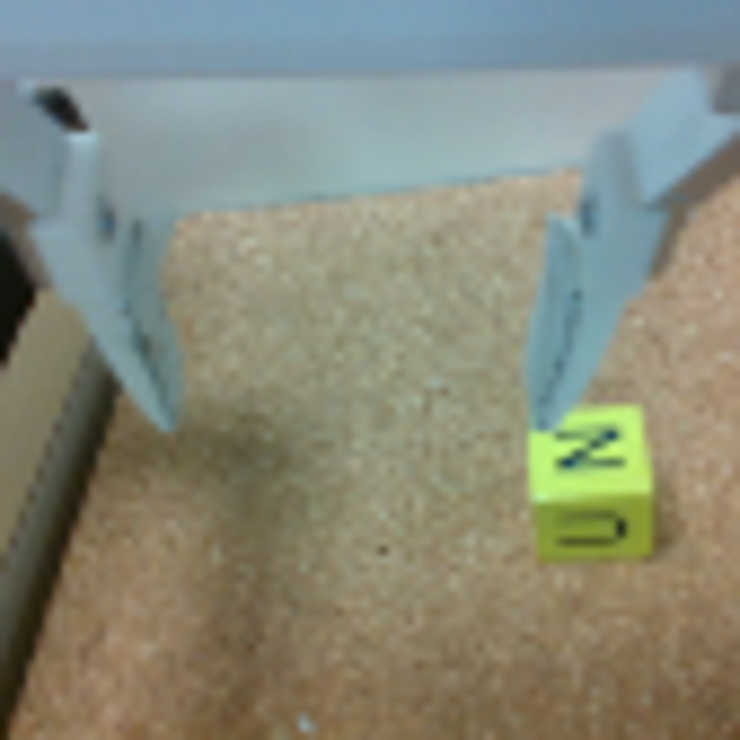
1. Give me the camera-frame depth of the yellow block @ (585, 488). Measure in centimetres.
Approximately 27.2 cm.
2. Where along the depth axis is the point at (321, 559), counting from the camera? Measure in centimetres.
It's roughly 31.1 cm from the lens.
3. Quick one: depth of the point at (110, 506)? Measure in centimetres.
Maybe 34.2 cm.
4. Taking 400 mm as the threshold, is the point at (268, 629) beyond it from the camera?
no
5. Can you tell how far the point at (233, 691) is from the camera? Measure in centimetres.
Close to 28.4 cm.
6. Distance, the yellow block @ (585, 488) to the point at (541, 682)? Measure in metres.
Best guess: 0.057 m.
